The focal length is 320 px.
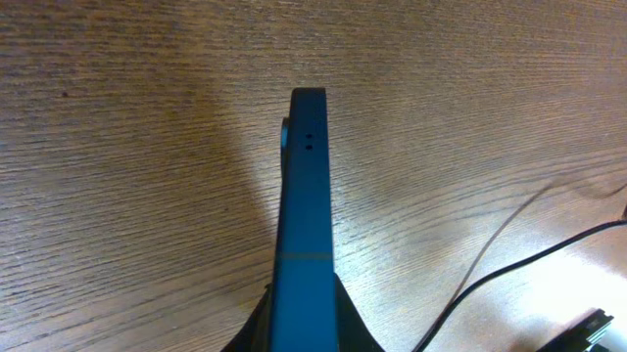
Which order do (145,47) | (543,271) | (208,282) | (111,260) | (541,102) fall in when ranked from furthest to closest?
(543,271) → (541,102) → (208,282) → (111,260) → (145,47)

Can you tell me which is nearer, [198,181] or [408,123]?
[198,181]

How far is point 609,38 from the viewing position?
0.209 m

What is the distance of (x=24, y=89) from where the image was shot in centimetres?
8.5

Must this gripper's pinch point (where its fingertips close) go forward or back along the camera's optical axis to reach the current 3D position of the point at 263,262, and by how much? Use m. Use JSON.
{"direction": "forward", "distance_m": 0.053}

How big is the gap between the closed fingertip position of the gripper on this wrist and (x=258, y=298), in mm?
71

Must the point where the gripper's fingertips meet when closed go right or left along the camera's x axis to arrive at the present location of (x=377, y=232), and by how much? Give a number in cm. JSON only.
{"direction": "right", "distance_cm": 3.7}

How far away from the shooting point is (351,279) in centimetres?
18.4

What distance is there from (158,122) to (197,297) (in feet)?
0.261

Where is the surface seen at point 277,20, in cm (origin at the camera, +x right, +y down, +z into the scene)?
(-1.2, -5.3, 10.8)

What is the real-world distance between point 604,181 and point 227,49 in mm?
383

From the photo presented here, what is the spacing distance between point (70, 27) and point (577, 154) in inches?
13.05

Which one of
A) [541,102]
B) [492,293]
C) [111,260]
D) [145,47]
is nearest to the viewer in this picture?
[145,47]

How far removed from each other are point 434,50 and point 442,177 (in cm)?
7.4

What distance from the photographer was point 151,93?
99 mm

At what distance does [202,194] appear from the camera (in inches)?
4.75

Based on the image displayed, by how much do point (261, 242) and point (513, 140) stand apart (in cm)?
17.4

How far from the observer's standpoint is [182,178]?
4.52 inches

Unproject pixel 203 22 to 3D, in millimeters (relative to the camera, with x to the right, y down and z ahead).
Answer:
(-34, -48, 98)

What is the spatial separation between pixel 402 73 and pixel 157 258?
0.128 meters

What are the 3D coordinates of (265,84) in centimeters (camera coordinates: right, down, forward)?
(-1.7, -3.3, 11.5)

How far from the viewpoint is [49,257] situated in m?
0.104

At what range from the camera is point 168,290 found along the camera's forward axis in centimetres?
13.1

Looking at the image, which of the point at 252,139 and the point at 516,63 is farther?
the point at 516,63

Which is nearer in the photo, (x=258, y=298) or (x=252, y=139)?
(x=252, y=139)

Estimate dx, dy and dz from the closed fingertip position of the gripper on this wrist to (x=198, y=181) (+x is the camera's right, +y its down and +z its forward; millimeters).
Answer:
(-42, -32, 23)

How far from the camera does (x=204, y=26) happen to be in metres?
0.098
